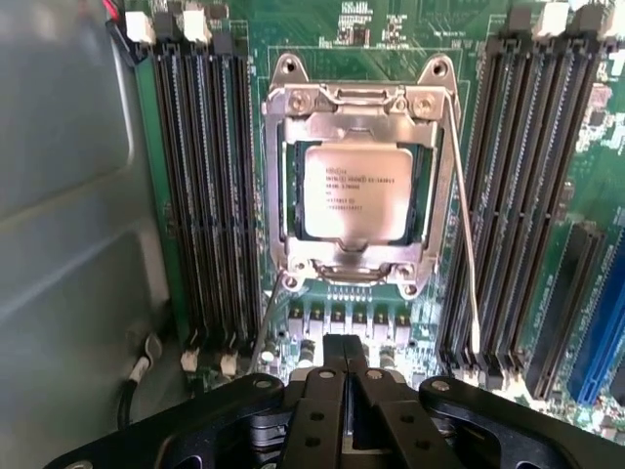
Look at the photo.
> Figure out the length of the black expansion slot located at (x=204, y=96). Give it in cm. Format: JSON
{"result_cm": 13.7}
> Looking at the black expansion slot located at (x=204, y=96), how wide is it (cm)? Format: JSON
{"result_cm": 3.8}
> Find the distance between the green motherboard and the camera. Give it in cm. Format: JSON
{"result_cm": 16.4}
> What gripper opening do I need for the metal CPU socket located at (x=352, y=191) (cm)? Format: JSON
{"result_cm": 4.2}
